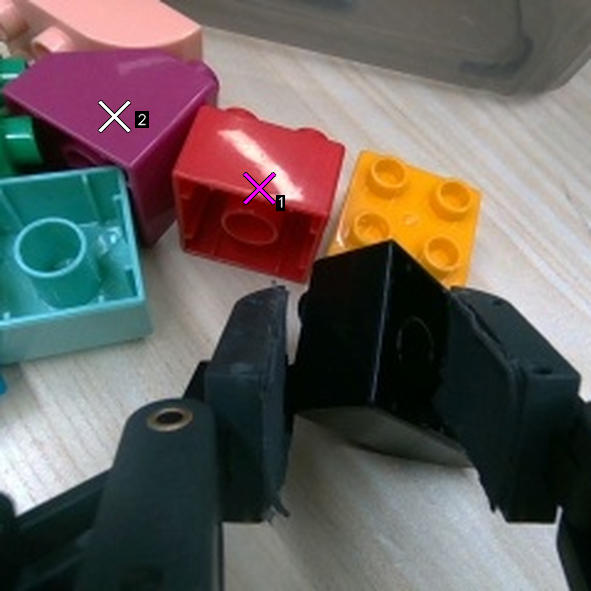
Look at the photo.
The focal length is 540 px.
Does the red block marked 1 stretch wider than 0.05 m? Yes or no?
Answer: No
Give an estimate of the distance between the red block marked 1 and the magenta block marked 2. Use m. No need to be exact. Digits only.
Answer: 0.03
